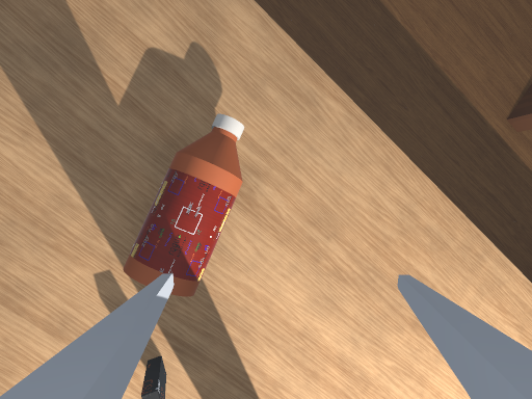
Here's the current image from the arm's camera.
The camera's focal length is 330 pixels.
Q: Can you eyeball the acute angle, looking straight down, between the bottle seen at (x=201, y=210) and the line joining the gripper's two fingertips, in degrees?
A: 67
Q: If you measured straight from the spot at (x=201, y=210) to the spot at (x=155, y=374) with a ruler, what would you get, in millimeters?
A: 162
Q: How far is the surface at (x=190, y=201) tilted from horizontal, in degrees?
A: 9
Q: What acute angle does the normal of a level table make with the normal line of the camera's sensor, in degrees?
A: 15
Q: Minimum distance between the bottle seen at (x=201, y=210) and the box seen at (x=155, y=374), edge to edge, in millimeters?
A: 79
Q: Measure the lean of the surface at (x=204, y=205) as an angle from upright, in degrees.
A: 78
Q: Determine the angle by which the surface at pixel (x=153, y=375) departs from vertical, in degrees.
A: 0
